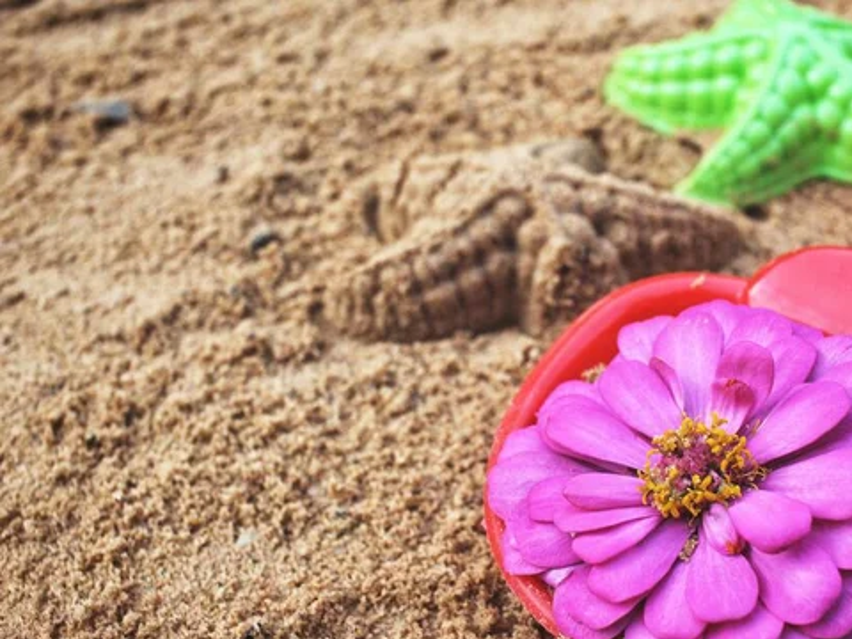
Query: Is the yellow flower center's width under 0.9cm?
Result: No.
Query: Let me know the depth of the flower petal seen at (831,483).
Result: The flower petal seen at (831,483) sits about 29.9cm away.
